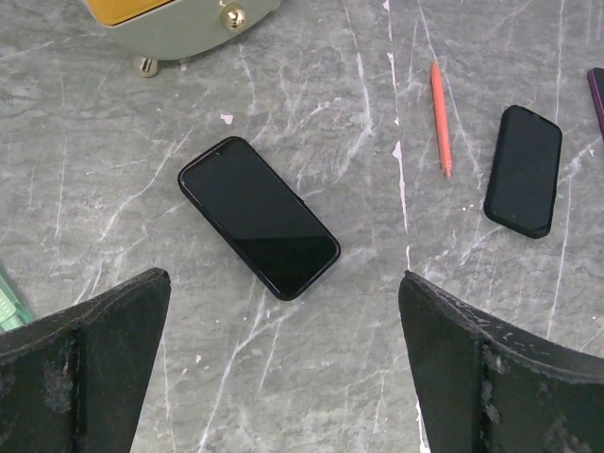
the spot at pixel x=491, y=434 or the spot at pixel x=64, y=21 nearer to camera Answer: the spot at pixel x=491, y=434
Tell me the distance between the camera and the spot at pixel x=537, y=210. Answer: about 436 millimetres
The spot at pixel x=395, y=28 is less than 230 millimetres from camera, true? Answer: nope
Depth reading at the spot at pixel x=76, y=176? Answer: about 346 millimetres
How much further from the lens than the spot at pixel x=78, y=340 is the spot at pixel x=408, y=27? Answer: about 395 millimetres
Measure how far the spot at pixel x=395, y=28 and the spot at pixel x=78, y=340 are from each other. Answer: about 494 millimetres
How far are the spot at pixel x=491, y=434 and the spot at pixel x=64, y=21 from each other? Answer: about 468 millimetres
